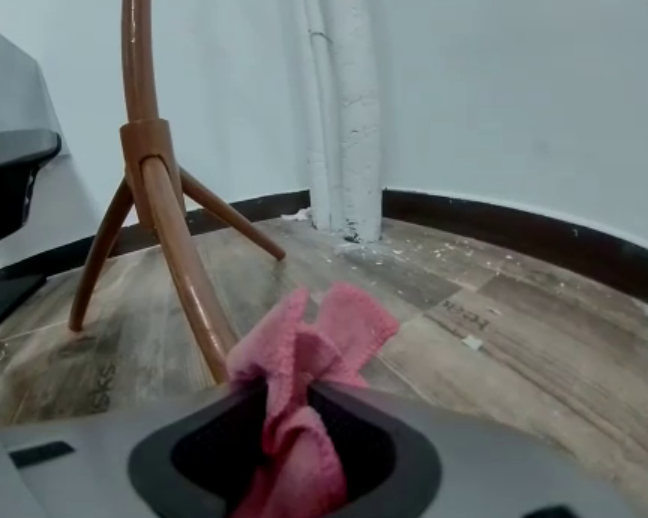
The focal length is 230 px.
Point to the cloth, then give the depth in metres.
(299, 415), 0.088 metres

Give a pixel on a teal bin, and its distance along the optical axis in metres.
I don't see the teal bin anywhere in the frame.

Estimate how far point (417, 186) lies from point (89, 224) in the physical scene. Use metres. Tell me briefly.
The direct distance between point (89, 224) and point (417, 186) works out to 1.055 metres.

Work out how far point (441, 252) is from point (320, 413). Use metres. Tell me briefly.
A string stretched from point (441, 252) to point (320, 413) would measure 0.440 metres.

